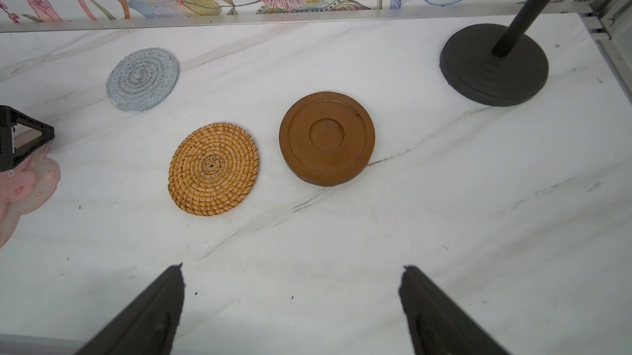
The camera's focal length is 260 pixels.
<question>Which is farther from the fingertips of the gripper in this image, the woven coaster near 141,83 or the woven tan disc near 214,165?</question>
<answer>The woven coaster</answer>
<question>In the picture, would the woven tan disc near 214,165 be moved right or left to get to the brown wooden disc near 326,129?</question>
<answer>Right</answer>
